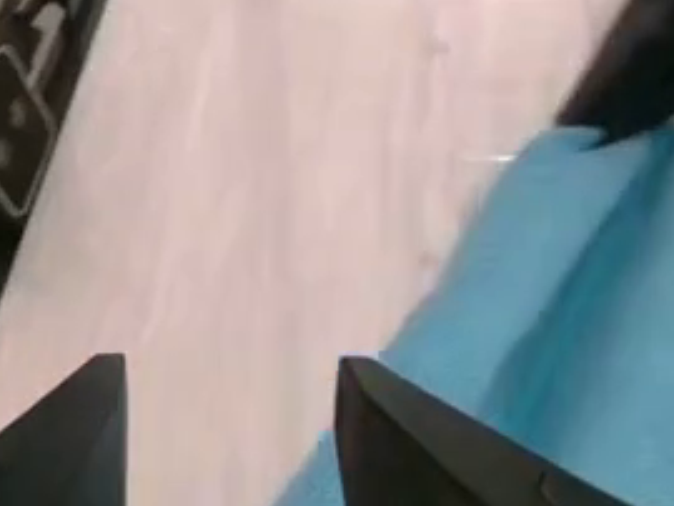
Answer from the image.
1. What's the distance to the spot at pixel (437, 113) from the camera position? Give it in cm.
28.3cm
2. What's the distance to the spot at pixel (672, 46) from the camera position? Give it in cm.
25.0cm
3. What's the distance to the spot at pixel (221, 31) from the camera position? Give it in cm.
31.4cm
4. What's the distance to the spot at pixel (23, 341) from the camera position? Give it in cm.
23.4cm
